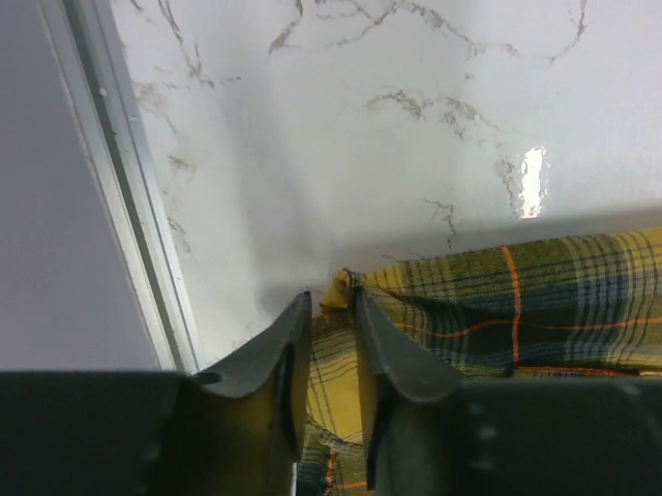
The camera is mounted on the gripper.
From where the camera sits, does the metal rail at (124, 196) lie nearer than the shirt at (518, 299)? Yes or no?
No.
Could you estimate how much farther the spot at (152, 323) is from the camera than the spot at (560, 302)? (in m)
Depth-wise, the spot at (152, 323) exceeds the spot at (560, 302) by 0.083 meters.
Range to the spot at (146, 296)? (in m)
The image puts the spot at (146, 296) at a depth of 0.225 meters.
Q: distance between the shirt at (518, 299) and the spot at (152, 323)? (in m)
distance from the shirt at (518, 299) to the spot at (152, 323) is roughly 0.193 meters
Is it the spot at (356, 122) or the spot at (408, 434) that's farther from the camera?
Looking at the spot at (356, 122) and the spot at (408, 434), the one further back is the spot at (356, 122).
Along the viewing direction, how far away is the spot at (120, 293)? (in m)
Relative to the camera, the spot at (120, 293) sits at a depth of 0.213 meters.
depth of the spot at (624, 125)
(in m)
Judging by eye, the spot at (624, 125) is 0.146 meters from the camera.
